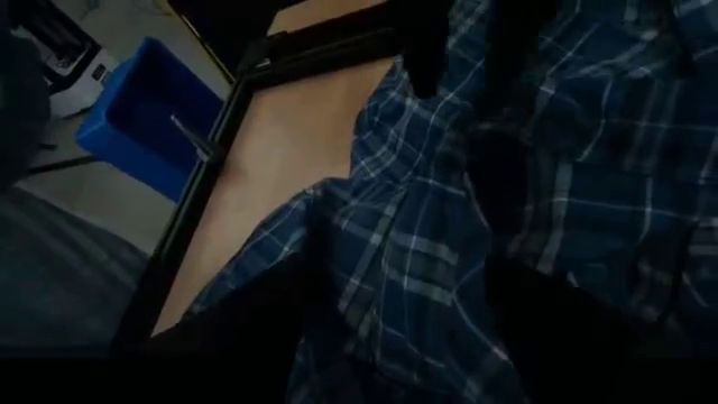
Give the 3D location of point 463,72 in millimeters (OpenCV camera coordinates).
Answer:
(64, -83, 226)

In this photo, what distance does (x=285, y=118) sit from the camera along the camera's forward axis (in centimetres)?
41.6

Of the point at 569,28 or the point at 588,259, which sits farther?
the point at 569,28

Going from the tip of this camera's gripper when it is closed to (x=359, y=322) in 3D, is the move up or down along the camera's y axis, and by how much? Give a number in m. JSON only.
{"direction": "down", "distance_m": 0.045}

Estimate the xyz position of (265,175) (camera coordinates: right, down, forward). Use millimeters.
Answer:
(-101, -31, 378)

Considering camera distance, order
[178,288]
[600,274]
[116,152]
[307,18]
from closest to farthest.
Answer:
[600,274], [178,288], [307,18], [116,152]

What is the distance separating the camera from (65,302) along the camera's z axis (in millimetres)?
291

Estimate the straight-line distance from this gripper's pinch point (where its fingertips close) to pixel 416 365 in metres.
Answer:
0.070

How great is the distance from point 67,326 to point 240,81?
321mm

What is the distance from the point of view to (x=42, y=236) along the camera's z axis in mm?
276

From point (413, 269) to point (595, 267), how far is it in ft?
0.253

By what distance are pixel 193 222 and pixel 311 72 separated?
22.0 centimetres

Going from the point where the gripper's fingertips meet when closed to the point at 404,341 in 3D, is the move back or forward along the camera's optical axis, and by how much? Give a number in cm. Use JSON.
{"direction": "forward", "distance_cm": 5.3}

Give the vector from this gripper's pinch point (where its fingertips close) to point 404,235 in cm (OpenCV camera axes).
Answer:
(1.0, -0.5, 6.4)

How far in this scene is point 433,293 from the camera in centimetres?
15.7

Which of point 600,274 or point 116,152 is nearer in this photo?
point 600,274

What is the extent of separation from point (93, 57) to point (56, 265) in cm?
320.6

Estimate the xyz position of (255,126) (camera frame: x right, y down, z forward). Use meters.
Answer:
(-0.127, -0.095, 0.432)

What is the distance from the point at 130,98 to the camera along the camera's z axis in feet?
3.895

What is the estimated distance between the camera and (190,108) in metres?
1.417

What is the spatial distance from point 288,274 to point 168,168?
135.2 centimetres

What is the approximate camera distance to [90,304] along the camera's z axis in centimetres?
30.8

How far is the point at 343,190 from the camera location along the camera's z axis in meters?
0.261

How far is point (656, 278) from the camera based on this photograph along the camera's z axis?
0.150 meters

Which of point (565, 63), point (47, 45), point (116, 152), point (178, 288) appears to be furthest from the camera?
point (47, 45)

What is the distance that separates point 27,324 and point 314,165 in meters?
0.257

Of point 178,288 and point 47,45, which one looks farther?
point 47,45
